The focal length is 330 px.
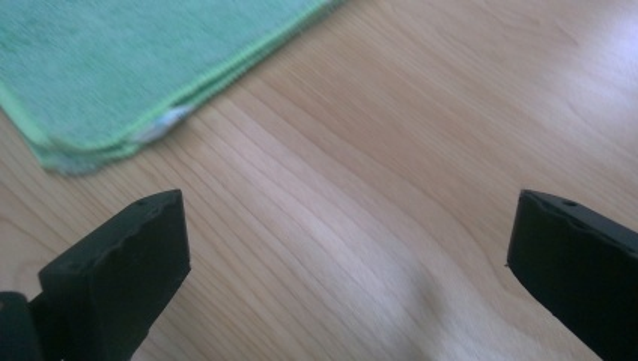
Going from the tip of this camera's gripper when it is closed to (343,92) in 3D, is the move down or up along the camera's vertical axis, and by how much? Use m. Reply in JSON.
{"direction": "up", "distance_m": 0.053}

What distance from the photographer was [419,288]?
0.13 metres

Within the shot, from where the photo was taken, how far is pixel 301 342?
0.387ft

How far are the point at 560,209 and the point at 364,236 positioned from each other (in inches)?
2.96

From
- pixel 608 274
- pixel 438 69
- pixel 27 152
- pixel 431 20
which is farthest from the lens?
pixel 431 20

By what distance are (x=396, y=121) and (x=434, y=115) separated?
20 millimetres

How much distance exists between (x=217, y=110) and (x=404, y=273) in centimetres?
11.7

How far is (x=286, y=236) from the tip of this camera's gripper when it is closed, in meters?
0.04

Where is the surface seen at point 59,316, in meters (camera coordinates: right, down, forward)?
(-0.042, 0.022, 0.053)

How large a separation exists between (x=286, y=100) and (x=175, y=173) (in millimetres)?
66

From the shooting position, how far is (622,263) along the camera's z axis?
0.197 ft

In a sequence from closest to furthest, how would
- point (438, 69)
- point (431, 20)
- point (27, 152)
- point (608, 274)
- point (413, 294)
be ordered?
point (608, 274) < point (413, 294) < point (27, 152) < point (438, 69) < point (431, 20)

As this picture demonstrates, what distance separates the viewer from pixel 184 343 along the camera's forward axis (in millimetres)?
117

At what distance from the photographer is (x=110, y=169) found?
149 millimetres

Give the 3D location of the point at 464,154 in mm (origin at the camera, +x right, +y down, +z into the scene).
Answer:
(70, -12, 157)

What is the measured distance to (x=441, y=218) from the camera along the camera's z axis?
0.14 meters

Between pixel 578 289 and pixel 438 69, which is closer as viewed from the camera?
pixel 578 289

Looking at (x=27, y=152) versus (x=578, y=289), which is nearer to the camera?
(x=578, y=289)

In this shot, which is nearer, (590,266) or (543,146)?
(590,266)

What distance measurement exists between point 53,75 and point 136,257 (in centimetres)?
16.6

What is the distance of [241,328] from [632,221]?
0.17m

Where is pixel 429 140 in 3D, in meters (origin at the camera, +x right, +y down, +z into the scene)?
(0.054, -0.019, 0.160)

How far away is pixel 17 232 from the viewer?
0.13 meters

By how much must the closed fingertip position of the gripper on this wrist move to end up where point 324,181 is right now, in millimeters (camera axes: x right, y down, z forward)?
(-6, -6, 36)

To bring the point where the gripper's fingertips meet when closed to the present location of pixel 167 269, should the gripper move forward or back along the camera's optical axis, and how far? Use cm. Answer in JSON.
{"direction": "back", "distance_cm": 3.7}

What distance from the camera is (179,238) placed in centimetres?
8.0

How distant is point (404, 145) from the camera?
0.16 meters
